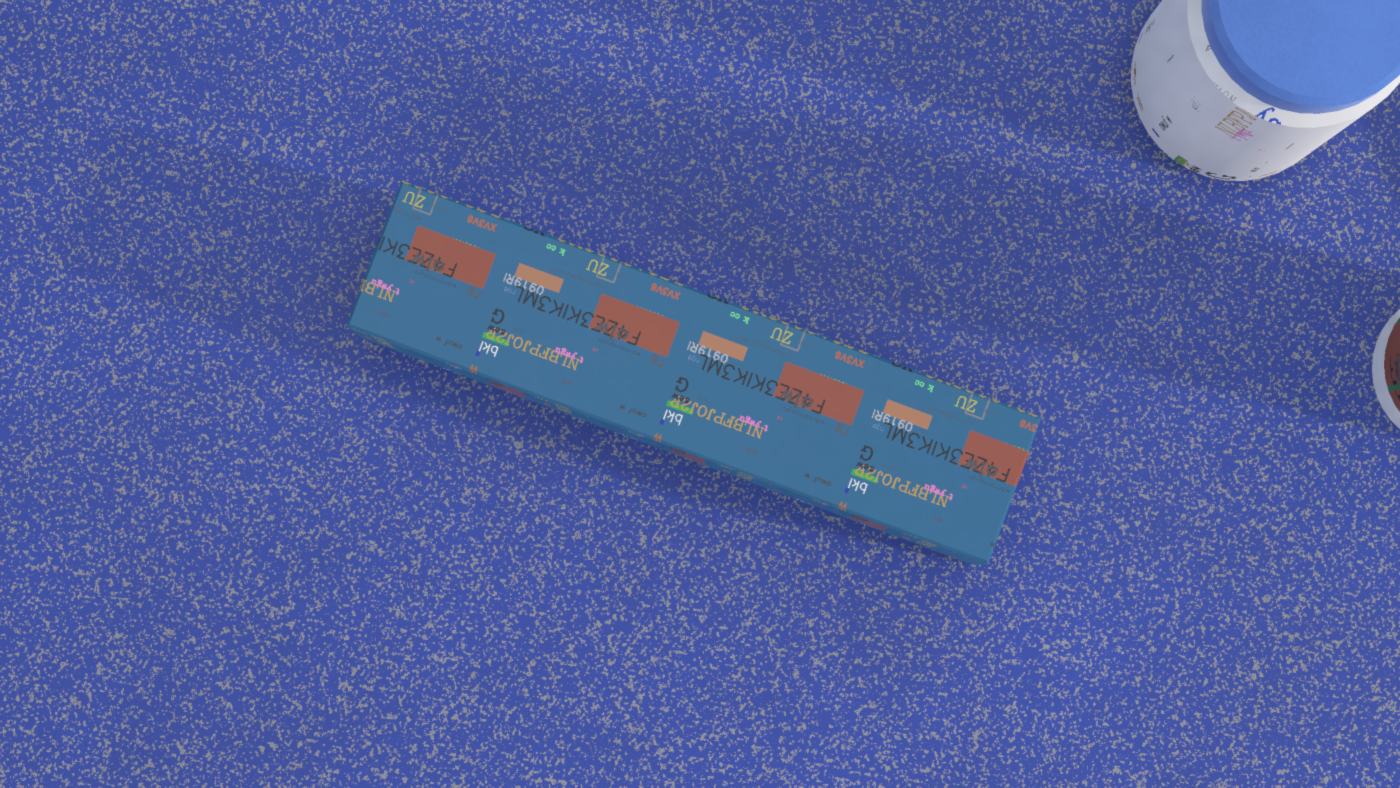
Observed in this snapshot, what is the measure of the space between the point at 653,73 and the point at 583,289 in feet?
0.269

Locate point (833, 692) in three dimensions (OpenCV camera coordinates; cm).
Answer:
(3.9, 8.8, 84.2)

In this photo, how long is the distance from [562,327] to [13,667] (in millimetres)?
194

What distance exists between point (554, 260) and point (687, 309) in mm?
40

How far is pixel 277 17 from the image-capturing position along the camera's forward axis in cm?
85.6

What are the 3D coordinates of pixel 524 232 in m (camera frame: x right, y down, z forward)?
(-0.050, -0.046, 0.812)

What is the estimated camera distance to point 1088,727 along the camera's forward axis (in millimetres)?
842

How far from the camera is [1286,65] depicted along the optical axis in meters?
0.732

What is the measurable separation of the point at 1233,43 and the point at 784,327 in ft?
0.505

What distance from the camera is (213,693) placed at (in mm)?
841

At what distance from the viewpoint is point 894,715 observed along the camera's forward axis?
2.762ft

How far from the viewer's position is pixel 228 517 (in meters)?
0.845

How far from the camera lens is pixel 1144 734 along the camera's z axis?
0.842 metres

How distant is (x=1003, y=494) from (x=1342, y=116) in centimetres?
14.3

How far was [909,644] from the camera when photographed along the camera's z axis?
0.843 m

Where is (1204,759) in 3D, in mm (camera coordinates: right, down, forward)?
(148, 107, 841)

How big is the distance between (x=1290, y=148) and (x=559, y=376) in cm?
21.3

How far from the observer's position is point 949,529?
80.6 cm
